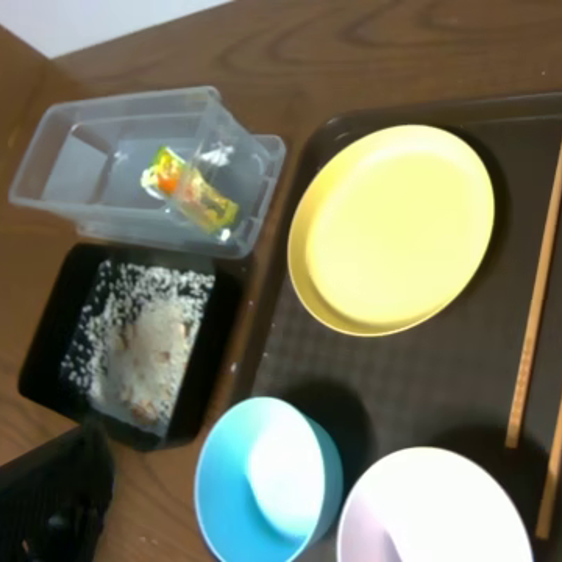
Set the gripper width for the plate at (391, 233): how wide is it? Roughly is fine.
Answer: Something like 0.18 m.
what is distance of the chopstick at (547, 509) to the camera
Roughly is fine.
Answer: I'd estimate 0.30 m.
